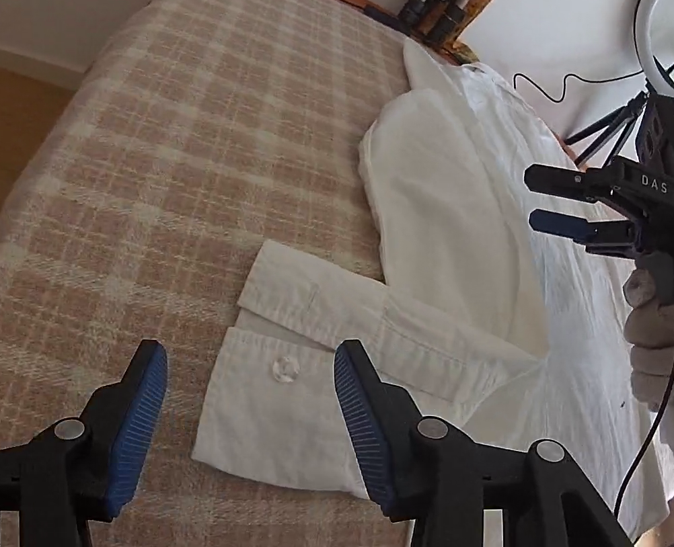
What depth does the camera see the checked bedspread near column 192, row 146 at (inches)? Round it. 8 inches
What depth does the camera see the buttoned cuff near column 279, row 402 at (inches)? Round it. 6 inches
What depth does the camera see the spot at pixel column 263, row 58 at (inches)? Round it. 11 inches
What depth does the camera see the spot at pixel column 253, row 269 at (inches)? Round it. 7 inches
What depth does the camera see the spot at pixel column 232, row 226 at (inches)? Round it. 7 inches
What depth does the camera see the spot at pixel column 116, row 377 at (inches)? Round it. 5 inches
